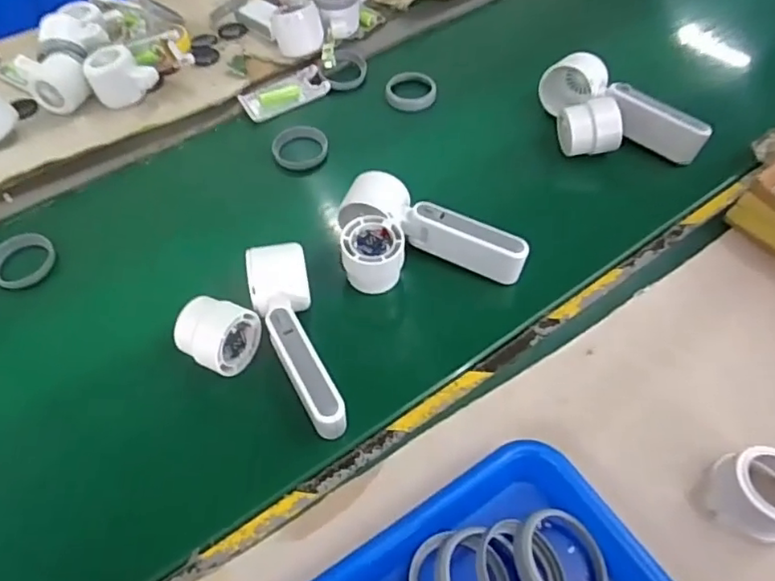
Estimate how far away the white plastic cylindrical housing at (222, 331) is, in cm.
46.6
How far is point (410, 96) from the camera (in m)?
0.70
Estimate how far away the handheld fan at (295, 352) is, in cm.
45.8
